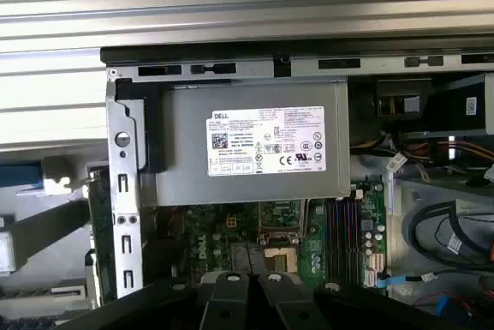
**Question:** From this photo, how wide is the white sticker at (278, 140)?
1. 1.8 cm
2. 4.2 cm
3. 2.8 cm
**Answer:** 2.

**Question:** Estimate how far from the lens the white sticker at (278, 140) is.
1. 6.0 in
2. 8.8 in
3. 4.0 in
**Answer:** 2.

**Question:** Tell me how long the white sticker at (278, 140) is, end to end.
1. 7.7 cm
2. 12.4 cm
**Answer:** 1.

